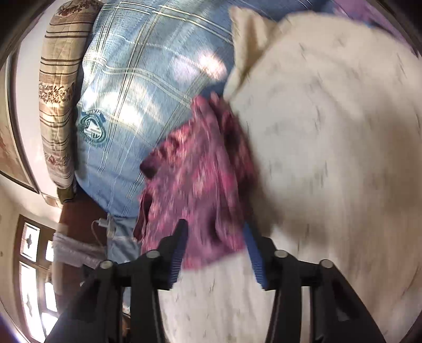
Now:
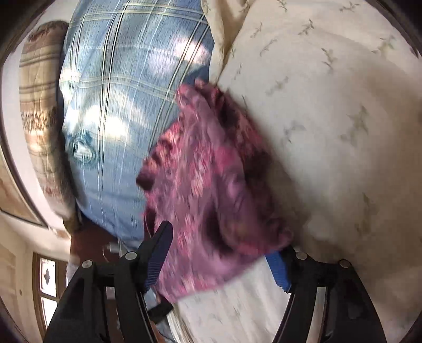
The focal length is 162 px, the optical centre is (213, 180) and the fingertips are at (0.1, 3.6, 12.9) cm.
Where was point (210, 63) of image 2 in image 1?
[227, 82]
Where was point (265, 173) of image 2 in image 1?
[249, 191]
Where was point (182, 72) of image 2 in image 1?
[201, 83]
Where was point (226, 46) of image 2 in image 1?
[244, 71]
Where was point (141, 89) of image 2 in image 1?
[161, 88]
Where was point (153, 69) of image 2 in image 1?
[176, 73]
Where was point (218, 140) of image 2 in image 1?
[224, 164]
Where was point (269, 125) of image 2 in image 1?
[261, 156]
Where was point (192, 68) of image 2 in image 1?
[210, 82]
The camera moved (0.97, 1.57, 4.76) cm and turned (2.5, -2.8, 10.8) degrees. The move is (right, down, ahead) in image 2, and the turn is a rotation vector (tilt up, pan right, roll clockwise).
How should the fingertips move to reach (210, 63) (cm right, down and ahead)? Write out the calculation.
Same point in image 1: (227, 82)
Lens distortion: too large to triangulate
Depth by eye: about 19.5 cm
Right of the camera: about -0.4 cm
Down from the camera: about -17.5 cm
Offset = (right, down, depth) - fingertips = (-0.4, -17.5, 19.5) - (0.1, 3.6, 12.9) = (-0.5, -21.1, 6.6) cm
Would the fingertips close on that exact spot? no
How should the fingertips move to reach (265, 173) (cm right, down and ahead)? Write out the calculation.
Same point in image 1: (249, 191)
Lens distortion: small
Without the rotation = (249, 191) rotated by (-2.5, 2.8, -10.8) degrees = (260, 190)
Disparity in y = 190 - 173 = 17 px
Pixels from centre = 190 - 180 = 10 px
Depth = (focal length * move down - pixels from centre * move ahead) / disparity = (162 * 1.57 - 10 * 4.76) / 17 = (254.34 - 47.6) / 17 = 206.74 / 17 = 12.2 cm
Right of the camera = (x - centre x) * depth / focal length = (265 - 213) * 12.2 / 162 = 3.9 cm
Down from the camera = (y - centre y) * depth / focal length = (173 - 180) * 12.2 / 162 = -0.5 cm
Offset = (right, down, depth) - fingertips = (3.9, -0.5, 12.2) - (0.1, 3.6, 12.9) = (3.8, -4.1, -0.7) cm
Would the fingertips close on that exact spot? no
